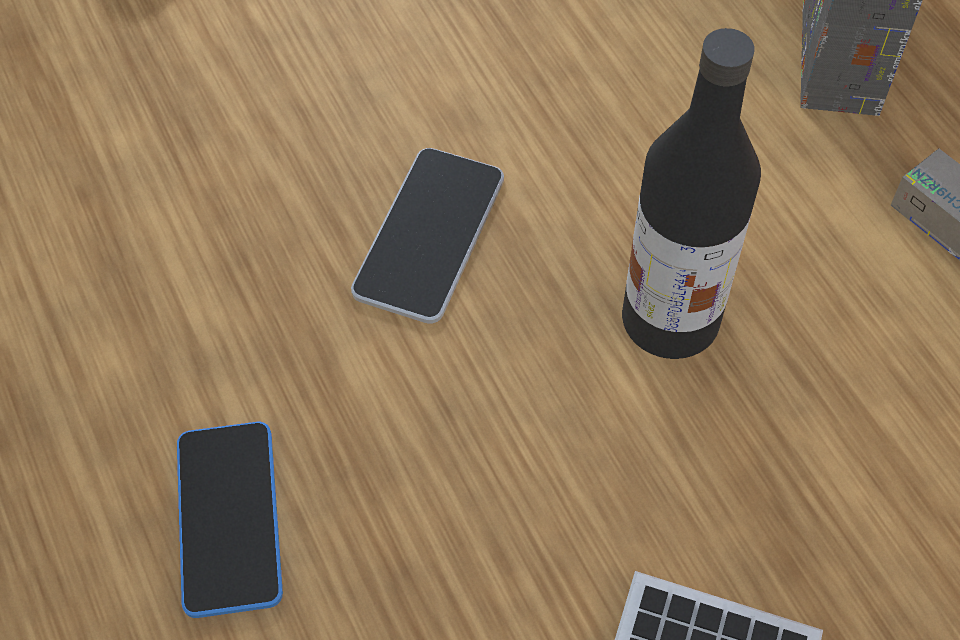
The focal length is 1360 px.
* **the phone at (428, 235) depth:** 1080 mm.
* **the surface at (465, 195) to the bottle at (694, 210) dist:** 277 mm.
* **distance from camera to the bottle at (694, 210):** 869 mm.
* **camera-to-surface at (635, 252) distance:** 958 mm.
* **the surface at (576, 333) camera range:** 1041 mm.
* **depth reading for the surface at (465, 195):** 1100 mm.
